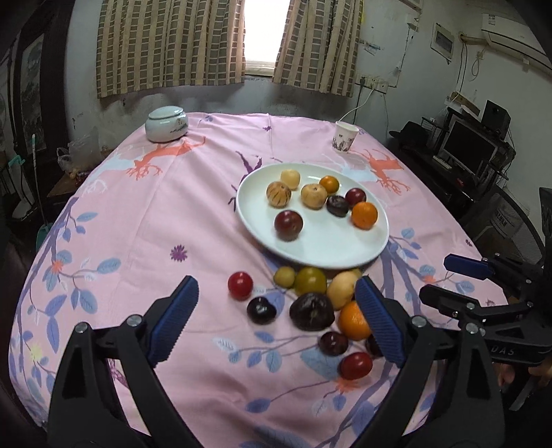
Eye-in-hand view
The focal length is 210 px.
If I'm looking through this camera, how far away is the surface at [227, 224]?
The surface at [227, 224] sits about 31.2 cm away.

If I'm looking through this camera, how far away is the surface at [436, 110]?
The surface at [436, 110] sits about 117.0 cm away.

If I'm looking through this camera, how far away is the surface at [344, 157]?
The surface at [344, 157] sits about 55.8 cm away.

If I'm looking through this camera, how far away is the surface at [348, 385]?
The surface at [348, 385] sits about 16.1 cm away.

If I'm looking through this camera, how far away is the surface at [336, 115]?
The surface at [336, 115] sits about 120.7 cm away.

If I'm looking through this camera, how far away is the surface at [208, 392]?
The surface at [208, 392] sits about 14.4 cm away.

